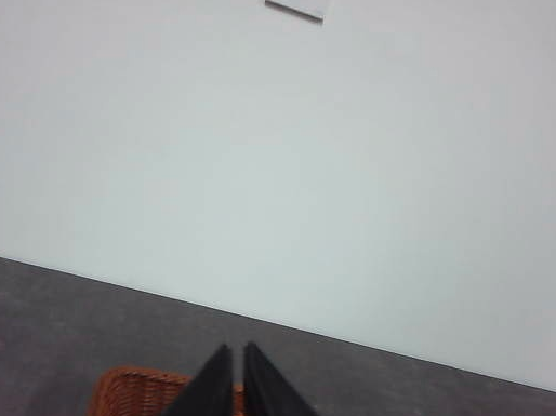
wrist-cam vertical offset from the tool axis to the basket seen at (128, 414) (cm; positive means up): -26
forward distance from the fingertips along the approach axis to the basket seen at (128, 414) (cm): 29
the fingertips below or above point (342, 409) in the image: above
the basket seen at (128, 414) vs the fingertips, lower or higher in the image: lower
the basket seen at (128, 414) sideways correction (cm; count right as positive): -11
